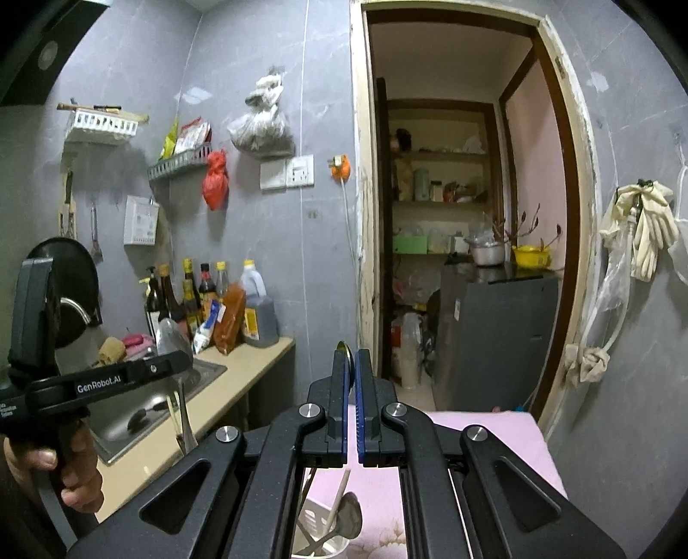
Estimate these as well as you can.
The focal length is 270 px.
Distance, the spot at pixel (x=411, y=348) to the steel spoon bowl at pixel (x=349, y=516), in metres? 1.596
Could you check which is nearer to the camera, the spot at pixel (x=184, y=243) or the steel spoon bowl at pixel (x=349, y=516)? steel spoon bowl at pixel (x=349, y=516)
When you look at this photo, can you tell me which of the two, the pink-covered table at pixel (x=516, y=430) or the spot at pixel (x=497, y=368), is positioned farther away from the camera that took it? spot at pixel (x=497, y=368)
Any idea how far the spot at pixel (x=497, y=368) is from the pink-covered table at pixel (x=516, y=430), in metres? 0.818
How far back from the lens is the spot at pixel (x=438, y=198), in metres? 1.797
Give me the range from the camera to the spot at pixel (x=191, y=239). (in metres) 0.841
